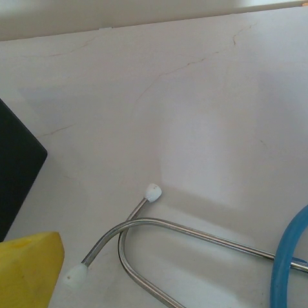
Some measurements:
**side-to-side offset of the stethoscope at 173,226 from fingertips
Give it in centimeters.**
0.9 centimeters to the left

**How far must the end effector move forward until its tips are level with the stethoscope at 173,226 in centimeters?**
6.1 centimeters

